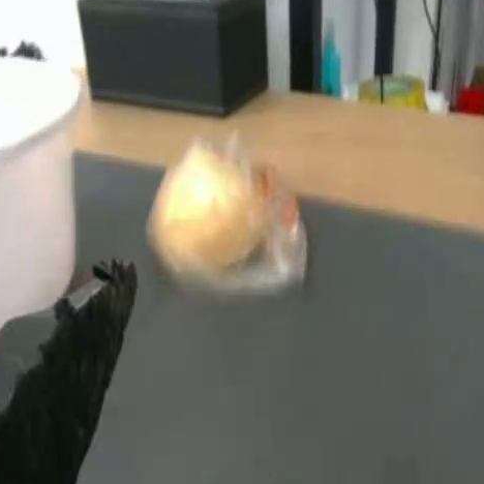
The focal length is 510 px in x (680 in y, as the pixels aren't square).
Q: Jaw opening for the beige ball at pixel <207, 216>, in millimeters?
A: About 78 millimeters
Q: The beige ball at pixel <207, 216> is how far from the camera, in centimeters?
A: About 33.6 centimeters
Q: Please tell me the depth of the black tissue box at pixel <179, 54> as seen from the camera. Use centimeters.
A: About 58.9 centimeters
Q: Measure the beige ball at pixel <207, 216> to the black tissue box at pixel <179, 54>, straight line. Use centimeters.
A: About 31.5 centimeters
